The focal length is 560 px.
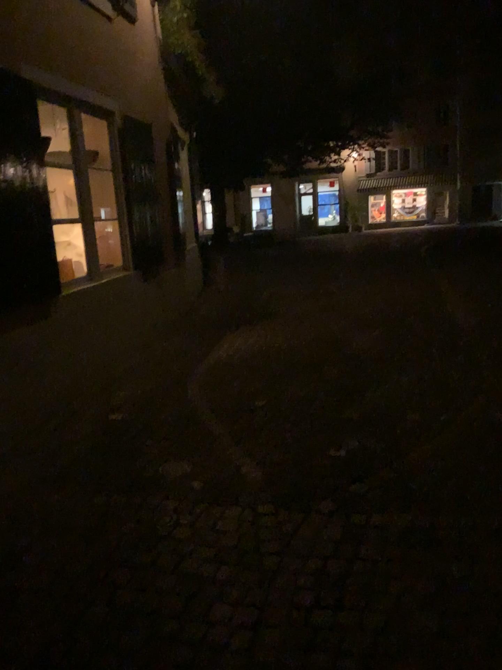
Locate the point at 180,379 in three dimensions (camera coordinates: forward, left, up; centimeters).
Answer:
(464, 58, -43)

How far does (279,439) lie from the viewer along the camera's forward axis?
3.45 metres

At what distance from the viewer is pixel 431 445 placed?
3195 mm

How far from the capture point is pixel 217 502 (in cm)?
278

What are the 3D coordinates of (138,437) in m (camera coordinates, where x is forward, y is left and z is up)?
(3.57, 0.71, -0.70)

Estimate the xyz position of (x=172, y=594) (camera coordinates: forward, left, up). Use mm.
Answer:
(2164, 300, -1032)

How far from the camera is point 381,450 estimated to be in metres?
3.20

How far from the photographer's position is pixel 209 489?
291 cm

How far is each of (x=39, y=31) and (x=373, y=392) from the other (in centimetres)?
347

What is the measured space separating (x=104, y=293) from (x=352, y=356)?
7.37 ft

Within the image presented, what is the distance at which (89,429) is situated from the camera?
3.71 m

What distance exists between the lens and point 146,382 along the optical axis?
4.57 m

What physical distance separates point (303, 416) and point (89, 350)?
1.88 metres

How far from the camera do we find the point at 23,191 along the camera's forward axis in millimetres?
3578

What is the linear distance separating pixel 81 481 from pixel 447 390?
2.58 metres

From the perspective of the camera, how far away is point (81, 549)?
2.45 meters
